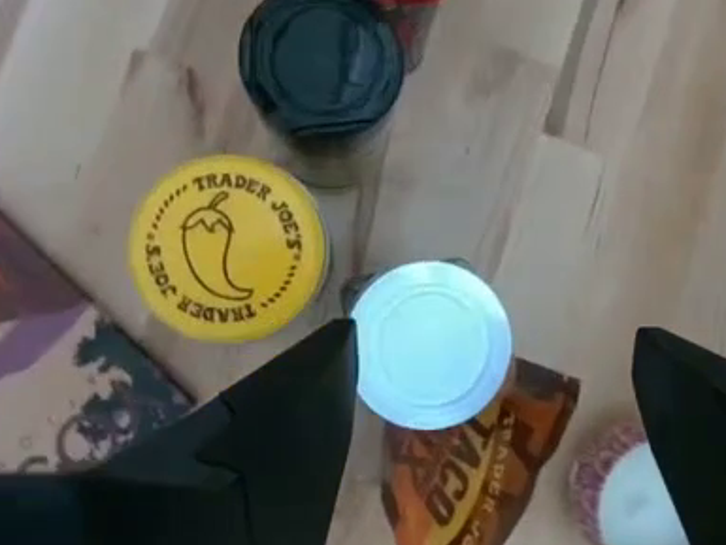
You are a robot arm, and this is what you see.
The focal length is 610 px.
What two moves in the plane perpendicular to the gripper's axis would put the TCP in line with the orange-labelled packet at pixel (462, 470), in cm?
left: 0.4 centimeters, down: 7.3 centimeters
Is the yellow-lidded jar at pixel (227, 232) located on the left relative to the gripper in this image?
yes
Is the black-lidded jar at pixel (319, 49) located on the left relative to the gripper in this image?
yes
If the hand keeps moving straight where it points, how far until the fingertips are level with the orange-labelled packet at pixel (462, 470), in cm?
5.3 centimeters
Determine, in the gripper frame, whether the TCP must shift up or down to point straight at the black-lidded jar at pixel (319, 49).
up
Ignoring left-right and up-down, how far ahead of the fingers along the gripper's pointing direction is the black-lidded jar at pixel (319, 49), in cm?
7.6 centimeters
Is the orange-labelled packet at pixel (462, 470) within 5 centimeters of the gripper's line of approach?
no
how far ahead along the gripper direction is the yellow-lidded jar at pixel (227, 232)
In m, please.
0.049 meters
